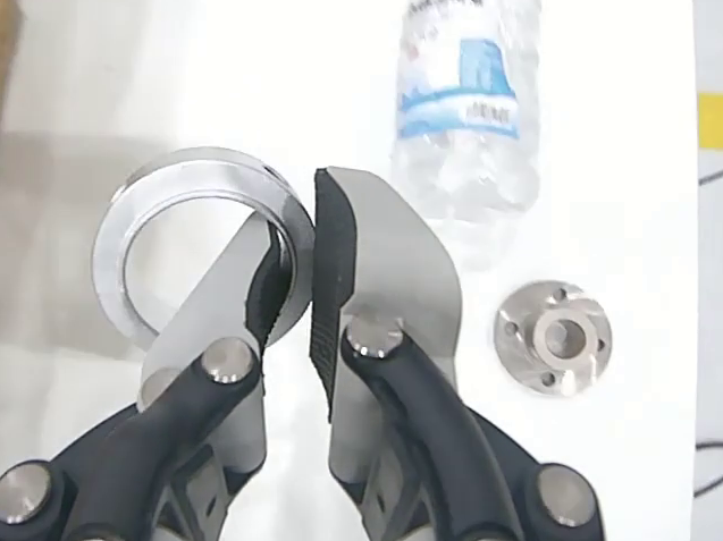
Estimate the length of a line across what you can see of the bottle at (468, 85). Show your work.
Physical size ≈ 6.6 cm
Endpoints: (397, 84), (536, 87)
Size in the image = √((536 − 397)² + (87 − 84)²) = 139 px
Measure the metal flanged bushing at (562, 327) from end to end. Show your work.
Physical size ≈ 5.6 cm
Endpoints: (513, 377), (591, 299)
Size in the image = √((591 − 513)² + (377 − 299)²) = 110 px
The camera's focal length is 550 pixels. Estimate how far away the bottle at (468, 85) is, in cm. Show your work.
Distance from the camera = focal length × physical size ÷ size in the image = 550 × 6.6 ÷ 139 = 26.1 cm
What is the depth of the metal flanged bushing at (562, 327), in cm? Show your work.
Distance from the camera = focal length × physical size ÷ size in the image = 550 × 5.6 ÷ 110 = 28.0 cm
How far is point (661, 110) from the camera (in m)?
0.293
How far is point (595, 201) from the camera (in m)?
0.290
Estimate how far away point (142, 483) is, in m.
0.068
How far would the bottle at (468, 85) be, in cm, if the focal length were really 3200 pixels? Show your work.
Distance from the camera = focal length × physical size ÷ size in the image = 3200 × 6.6 ÷ 139 = 151.9 cm
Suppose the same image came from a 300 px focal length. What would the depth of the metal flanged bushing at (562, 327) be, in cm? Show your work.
Distance from the camera = focal length × physical size ÷ size in the image = 300 × 5.6 ÷ 110 = 15.3 cm
